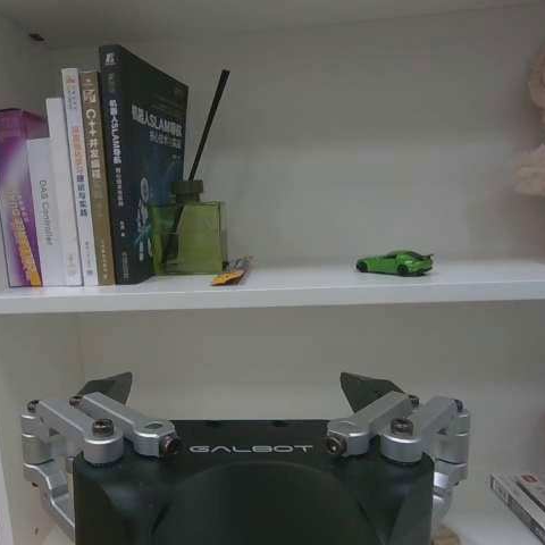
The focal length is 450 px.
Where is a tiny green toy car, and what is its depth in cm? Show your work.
Position in the image: (402, 261)
Edges: (357, 262), (432, 262)
Size in pixels = 432 - 357 = 75 px
Real size ≈ 7.8 cm
Depth = focal length · real size / size in pixels = 450 · 7.8 / 75 = 46.8 cm
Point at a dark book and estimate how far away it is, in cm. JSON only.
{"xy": [145, 101], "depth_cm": 53.1}
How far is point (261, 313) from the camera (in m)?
0.687
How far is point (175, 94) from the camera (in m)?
0.607
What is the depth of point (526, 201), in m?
0.613
